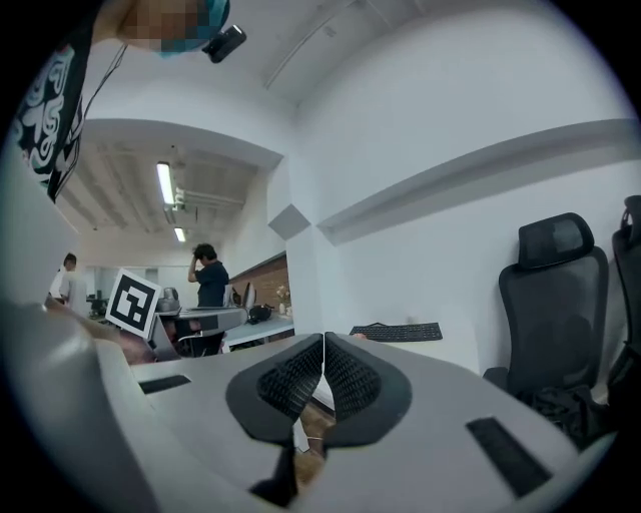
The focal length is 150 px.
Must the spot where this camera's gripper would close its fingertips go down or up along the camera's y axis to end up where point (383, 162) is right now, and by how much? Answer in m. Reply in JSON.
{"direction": "up", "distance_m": 0.555}

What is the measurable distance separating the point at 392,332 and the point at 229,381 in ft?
2.61

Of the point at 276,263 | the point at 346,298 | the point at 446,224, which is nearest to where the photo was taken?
the point at 446,224

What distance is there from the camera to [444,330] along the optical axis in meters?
0.60

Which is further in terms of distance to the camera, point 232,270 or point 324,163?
point 232,270

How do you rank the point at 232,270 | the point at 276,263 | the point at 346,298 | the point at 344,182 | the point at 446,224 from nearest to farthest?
the point at 446,224
the point at 344,182
the point at 346,298
the point at 276,263
the point at 232,270

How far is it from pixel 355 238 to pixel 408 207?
1.334ft

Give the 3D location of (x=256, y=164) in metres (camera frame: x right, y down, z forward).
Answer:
(-0.617, -0.876, 1.231)

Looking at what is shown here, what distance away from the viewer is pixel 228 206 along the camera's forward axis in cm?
302.0

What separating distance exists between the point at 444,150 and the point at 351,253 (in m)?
0.81

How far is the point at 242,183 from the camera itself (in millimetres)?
2837

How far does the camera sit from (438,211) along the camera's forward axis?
642 mm

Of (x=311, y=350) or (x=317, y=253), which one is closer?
(x=311, y=350)

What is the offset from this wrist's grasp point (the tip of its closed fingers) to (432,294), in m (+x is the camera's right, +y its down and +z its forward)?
(0.572, 0.134, 0.563)

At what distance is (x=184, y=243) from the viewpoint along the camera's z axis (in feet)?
14.45

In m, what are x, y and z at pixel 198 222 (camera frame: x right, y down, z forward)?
(-3.637, -1.025, 3.671)

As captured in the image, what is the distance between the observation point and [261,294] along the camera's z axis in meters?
2.47

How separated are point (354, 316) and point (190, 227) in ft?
17.09

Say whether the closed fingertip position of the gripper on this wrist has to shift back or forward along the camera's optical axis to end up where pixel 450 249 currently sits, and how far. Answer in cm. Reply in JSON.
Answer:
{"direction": "forward", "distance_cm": 50.0}

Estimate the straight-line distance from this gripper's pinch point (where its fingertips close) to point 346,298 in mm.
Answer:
1044

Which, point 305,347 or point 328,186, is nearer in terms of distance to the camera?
point 305,347

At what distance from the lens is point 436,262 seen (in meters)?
0.66

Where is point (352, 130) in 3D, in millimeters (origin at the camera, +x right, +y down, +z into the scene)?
(196, -843, 821)

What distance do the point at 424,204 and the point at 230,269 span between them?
4556 mm

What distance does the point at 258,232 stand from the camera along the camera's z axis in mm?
2189

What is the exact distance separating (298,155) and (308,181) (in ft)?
0.93

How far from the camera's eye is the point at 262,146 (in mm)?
1054
